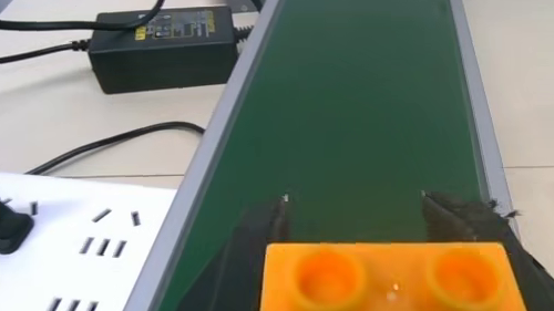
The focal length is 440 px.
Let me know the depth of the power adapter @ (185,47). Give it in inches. 11.0 inches
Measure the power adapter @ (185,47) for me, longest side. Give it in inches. 3.6 inches
